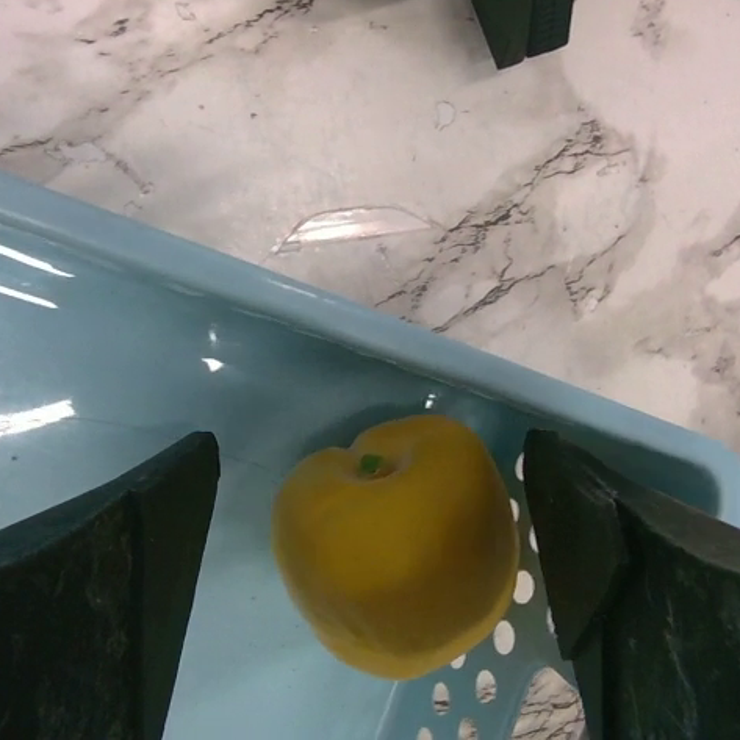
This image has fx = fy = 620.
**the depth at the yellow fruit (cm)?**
13.2 cm, roughly.

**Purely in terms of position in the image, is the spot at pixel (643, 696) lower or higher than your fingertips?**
In the image, the spot at pixel (643, 696) appears lower than the fingertips.

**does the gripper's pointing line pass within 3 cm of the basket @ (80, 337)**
no

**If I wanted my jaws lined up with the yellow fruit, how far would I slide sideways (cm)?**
Maybe 0.5 cm right.

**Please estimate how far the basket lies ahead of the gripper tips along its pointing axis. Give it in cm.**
Estimated 2.1 cm.

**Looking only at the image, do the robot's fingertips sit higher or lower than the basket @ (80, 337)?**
The robot's fingertips are lower in the image.

